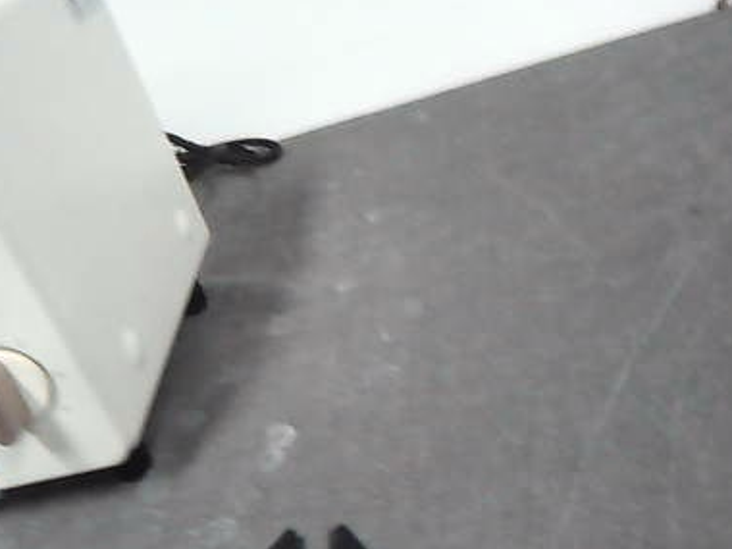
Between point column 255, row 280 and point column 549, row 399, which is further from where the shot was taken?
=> Point column 255, row 280.
